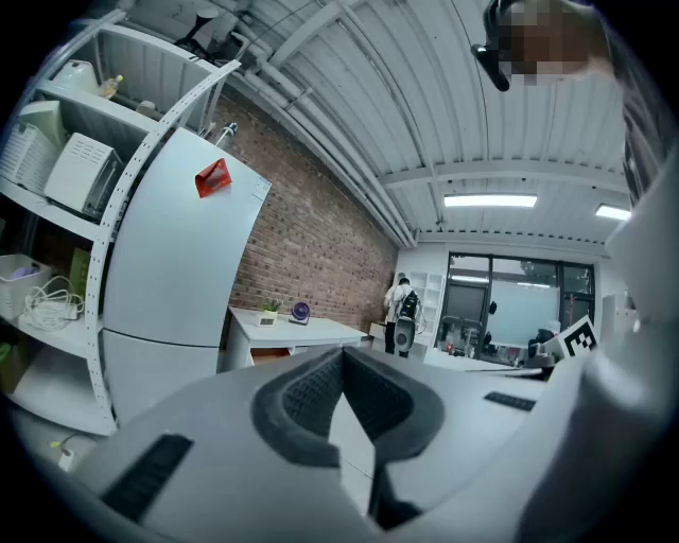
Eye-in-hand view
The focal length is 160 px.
> Has the desk located at <285, 329> got more than 80 cm of space between it and the camera?
A) No B) Yes
B)
> Please tell me the depth of pixel <328, 205> as seen from the camera.
A) 109 cm B) 530 cm C) 184 cm D) 312 cm
C)
> Depth estimate for pixel <277, 129>, please.
A) 121 cm B) 862 cm C) 448 cm D) 232 cm
A)
> Is pixel <297, 189> nearer the camera than pixel <315, 287> is?
A) Yes B) No
A)
